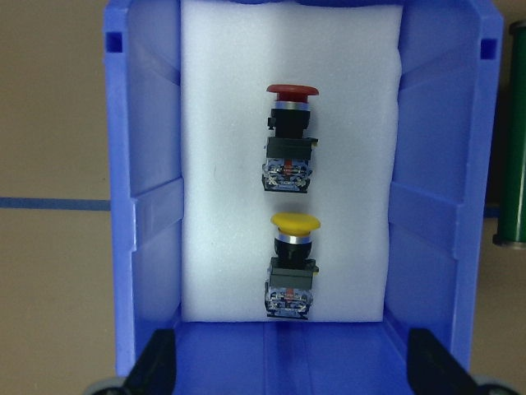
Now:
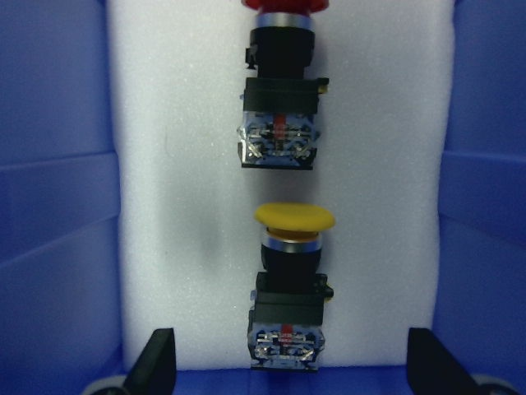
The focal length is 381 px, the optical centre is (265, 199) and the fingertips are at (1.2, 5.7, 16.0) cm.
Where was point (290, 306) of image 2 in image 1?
[292, 277]
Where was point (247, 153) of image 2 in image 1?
[268, 182]
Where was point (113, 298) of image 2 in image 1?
[178, 272]
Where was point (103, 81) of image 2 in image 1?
[178, 133]
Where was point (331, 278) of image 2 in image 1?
[318, 262]
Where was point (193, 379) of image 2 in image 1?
[227, 328]
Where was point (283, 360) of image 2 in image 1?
[287, 311]
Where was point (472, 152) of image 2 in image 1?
[405, 185]
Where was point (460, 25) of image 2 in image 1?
[402, 103]
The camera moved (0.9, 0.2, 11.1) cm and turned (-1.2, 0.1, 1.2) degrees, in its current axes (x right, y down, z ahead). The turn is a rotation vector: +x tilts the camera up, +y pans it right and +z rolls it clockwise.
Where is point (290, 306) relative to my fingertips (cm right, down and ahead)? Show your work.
Same point in image 1: (292, 277)
Lens distortion: small
Corrected for the turn = (292, 277) rotated by (1.2, -0.1, -1.2) degrees = (293, 268)
Shift in y = 268 - 306 = -38 px
Pixels from centre = 268 - 199 = 69 px
Depth = (focal length * move down - pixels from centre * move ahead) / shift = (381 * 0.2 - 69 * 11.1) / (-38) = (76.2 - 765.9) / (-38) = -689.7 / (-38) = 18.2 cm
Right of the camera = (x - centre x) * depth / focal length = (290 - 265) * 18.2 / 381 = 1.2 cm
Down from the camera = (y - centre y) * depth / focal length = (306 - 199) * 18.2 / 381 = 5.1 cm
From the fingertips = (right, down, depth) - fingertips = (1.2, 5.1, 18.2) - (1.2, 5.7, 16.0) = (0.0, -0.6, 2.2) cm
Between the fingers? no
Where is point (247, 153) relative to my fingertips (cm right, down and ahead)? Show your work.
Same point in image 1: (268, 182)
Lens distortion: small
Corrected for the turn = (268, 182) rotated by (1.2, -0.1, -1.2) degrees = (267, 174)
Shift in y = 174 - 153 = 21 px
Pixels from centre = 174 - 199 = -25 px
Depth = (focal length * move down - pixels from centre * move ahead) / shift = (381 * 0.2 - (-25) * 11.1) / 21 = (76.2 - (-277.5)) / 21 = 353.7 / 21 = 16.8 cm
Right of the camera = (x - centre x) * depth / focal length = (247 - 265) * 16.8 / 381 = -0.8 cm
Down from the camera = (y - centre y) * depth / focal length = (153 - 199) * 16.8 / 381 = -2.0 cm
From the fingertips = (right, down, depth) - fingertips = (-0.8, -2.0, 16.8) - (1.2, 5.7, 16.0) = (-2.0, -7.7, 0.8) cm
Between the fingers? no
